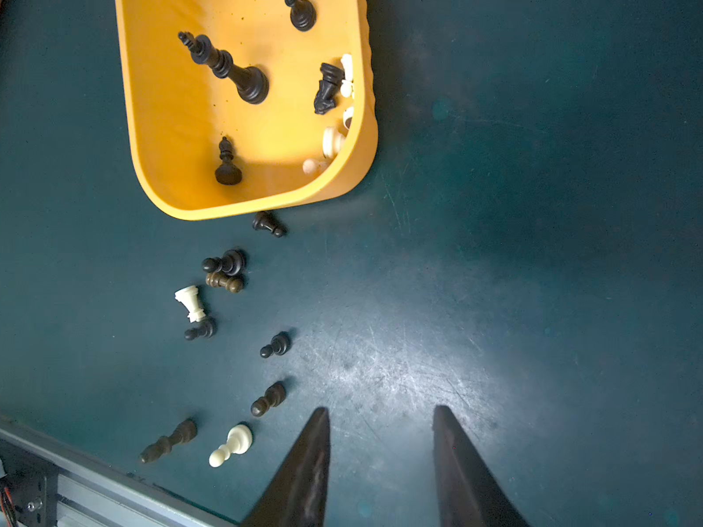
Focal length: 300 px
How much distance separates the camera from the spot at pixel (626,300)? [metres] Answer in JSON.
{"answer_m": 0.170}

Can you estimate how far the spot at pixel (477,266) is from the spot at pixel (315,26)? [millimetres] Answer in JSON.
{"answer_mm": 210}

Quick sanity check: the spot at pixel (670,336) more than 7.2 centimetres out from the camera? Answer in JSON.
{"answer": true}

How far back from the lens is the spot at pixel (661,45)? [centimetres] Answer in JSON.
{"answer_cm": 15.9}

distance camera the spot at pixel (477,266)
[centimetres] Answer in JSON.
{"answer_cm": 19.9}

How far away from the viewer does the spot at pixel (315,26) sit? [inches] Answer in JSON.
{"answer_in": 9.0}

